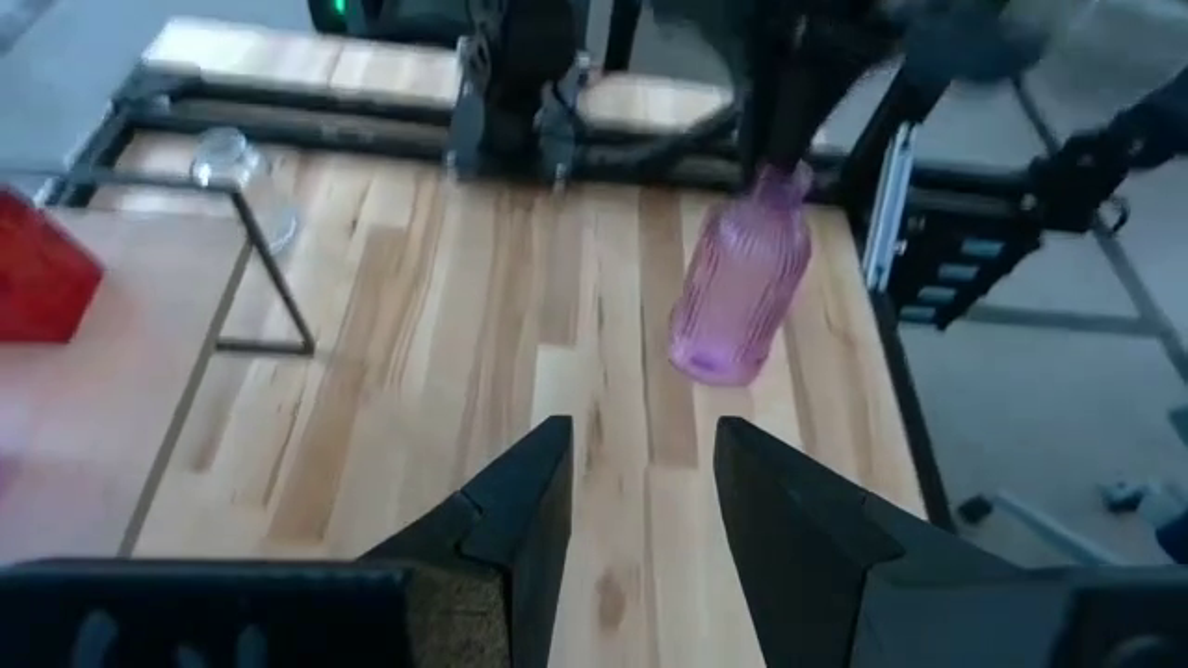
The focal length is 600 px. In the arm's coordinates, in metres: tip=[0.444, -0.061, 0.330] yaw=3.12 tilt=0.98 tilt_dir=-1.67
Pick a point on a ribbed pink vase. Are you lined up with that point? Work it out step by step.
Ribbed pink vase: at (752, 253)
Where the gripper would land if it went straight down: below the image
Gap right in the image ~ 0.084 m
Gap up in the image ~ 0.174 m
Image right, in the arm's axes = (cos(yaw), sin(yaw)) = (cos(3.12), sin(3.12)) = (-1.000, 0.022)
Image up, in the arm's axes = (-sin(yaw), cos(yaw)) = (-0.022, -1.000)
Move = gap right * image right + gap up * image up = 0.084 * (-1.000, 0.022) + 0.174 * (-0.022, -1.000) = (-0.088, -0.172) m
Goal = tip + move = (0.444, -0.061) + (-0.088, -0.172) = (0.356, -0.233) m
Distance to move = sqrt((-0.088)**2 + (-0.172)**2) = 0.193 m
Lined up (within 0.02 m)? 0.193 >= 0.02, so no
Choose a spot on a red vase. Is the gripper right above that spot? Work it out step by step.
Red vase: at (51, 275)
Where the gripper would land if it went straight down: below the image
Gap right in the image ~ -0.268 m
Gap up in the image ~ 0.151 m
Image right, in the arm's axes = (cos(yaw), sin(yaw)) = (cos(3.12), sin(3.12)) = (-1.000, 0.022)
Image up, in the arm's axes = (-sin(yaw), cos(yaw)) = (-0.022, -1.000)
Move = gap right * image right + gap up * image up = -0.268 * (-1.000, 0.022) + 0.151 * (-0.022, -1.000) = (0.265, -0.157) m
Goal = tip + move = (0.444, -0.061) + (0.265, -0.157) = (0.709, -0.218) m
Distance to move = sqrt(0.265**2 + (-0.157)**2) = 0.308 m
Lined up (within 0.02 m)? 0.308 >= 0.02, so no
